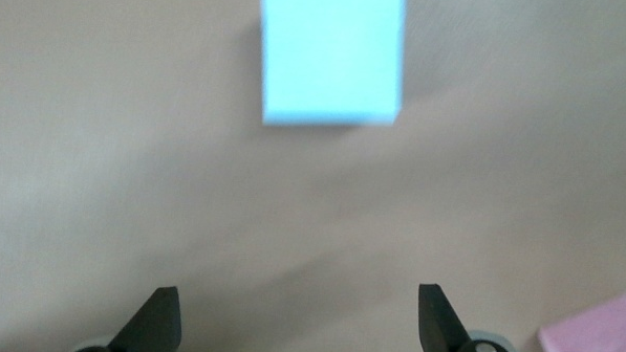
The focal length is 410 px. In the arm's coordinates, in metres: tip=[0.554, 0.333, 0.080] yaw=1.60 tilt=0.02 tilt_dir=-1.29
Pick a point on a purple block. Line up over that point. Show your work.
Purple block: at (616, 332)
Spot straight below the gripper: (309, 226)
Offset right in the picture ≈ 0.178 m
Offset up in the picture ≈ -0.061 m
Picture right, in the arm's axes = (cos(yaw), sin(yaw)) = (cos(1.60), sin(1.60)) = (-0.029, 1.000)
Picture up, in the arm's axes = (-sin(yaw), cos(yaw)) = (-1.000, -0.029)
Move = offset right × picture right + offset up × picture up = 0.178 × (-0.029, 1.000) + (-0.061) × (-1.000, -0.029) = (0.056, 0.180) m
Target = tip + move = (0.554, 0.333) + (0.056, 0.180) = (0.610, 0.513) m
Length of the move = √(0.056² + 0.180²) = 0.189 m
Already lined up (within 0.02 m)? 0.189 ≥ 0.02, so no
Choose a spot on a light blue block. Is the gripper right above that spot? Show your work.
Light blue block: at (331, 22)
Spot straight below the gripper: (309, 226)
Offset right in the picture ≈ 0.015 m
Offset up in the picture ≈ 0.111 m
Picture right, in the arm's axes = (cos(yaw), sin(yaw)) = (cos(1.60), sin(1.60)) = (-0.029, 1.000)
Picture up, in the arm's axes = (-sin(yaw), cos(yaw)) = (-1.000, -0.029)
Move = offset right × picture right + offset up × picture up = 0.015 × (-0.029, 1.000) + 0.111 × (-1.000, -0.029) = (-0.111, 0.012) m
Target = tip + move = (0.554, 0.333) + (-0.111, 0.012) = (0.443, 0.345) m
Length of the move = √((-0.111)² + 0.012²) = 0.112 m
Lined up (within 0.02 m)? 0.112 ≥ 0.02, so no
